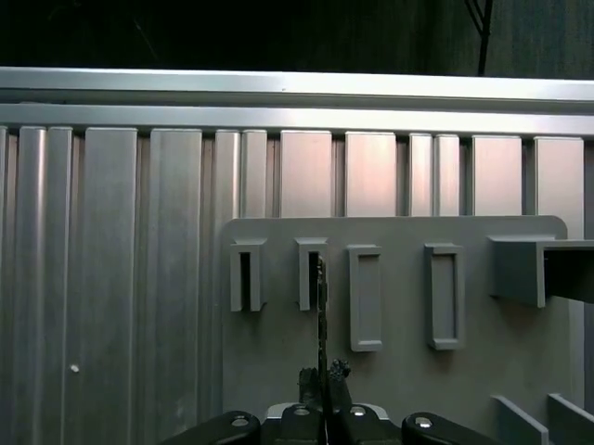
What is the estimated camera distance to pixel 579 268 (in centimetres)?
19.4

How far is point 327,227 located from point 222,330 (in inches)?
3.43

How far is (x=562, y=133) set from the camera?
0.227 m

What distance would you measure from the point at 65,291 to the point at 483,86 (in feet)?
0.926

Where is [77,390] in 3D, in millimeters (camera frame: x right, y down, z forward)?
(-130, 98, 217)

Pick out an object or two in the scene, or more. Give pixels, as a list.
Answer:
- ram [321,311]
- slot block [311,273]

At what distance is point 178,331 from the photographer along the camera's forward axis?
218mm

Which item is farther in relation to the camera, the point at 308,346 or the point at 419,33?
the point at 419,33

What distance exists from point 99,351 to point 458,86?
270 millimetres

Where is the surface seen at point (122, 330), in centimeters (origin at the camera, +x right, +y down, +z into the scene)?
(-10.3, 6.1, 21.8)

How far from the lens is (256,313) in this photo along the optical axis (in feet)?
0.702

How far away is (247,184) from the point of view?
0.221m

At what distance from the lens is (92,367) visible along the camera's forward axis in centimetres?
21.7

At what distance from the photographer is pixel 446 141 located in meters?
0.225

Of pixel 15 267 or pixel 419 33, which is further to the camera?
pixel 419 33

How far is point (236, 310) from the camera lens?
0.191 metres

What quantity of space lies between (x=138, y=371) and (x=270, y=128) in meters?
0.166
